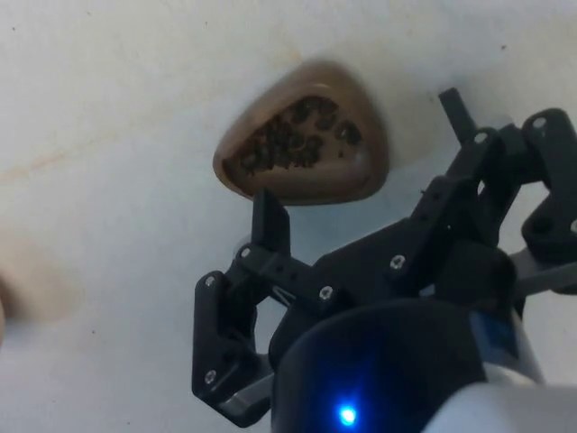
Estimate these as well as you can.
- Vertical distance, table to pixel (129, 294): 0.000 m
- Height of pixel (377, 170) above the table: 0.022 m
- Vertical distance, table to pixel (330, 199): 0.019 m
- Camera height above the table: 0.253 m
